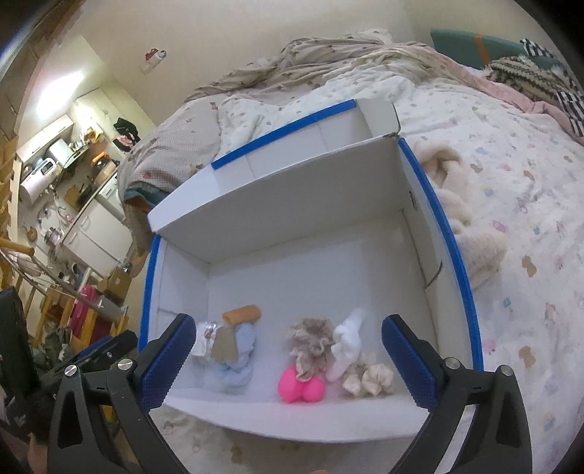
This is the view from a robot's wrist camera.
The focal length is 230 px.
<question>Estimate, in the real 3D scene, the distance from the pink toy located at (300, 384) to pixel (214, 333). Report lengths in mm. Just the number.</question>
<answer>132</answer>
<question>Figure out whether pixel (194, 206) or the pink toy located at (300, 384) is nearer the camera.</question>
<answer>pink toy located at (300, 384)</answer>
<question>Tell me if pixel (269, 315) is beyond 640 millimeters from the camera. (yes/no)</question>
<answer>no</answer>
<question>Now find how far pixel (441, 304) is from pixel (119, 118). Report lengths in mm. Just the number.</question>
<answer>3853</answer>
<question>What distance is pixel (225, 392) from the camera at? Report lengths in mm. Just the number.</question>
<answer>268</answer>
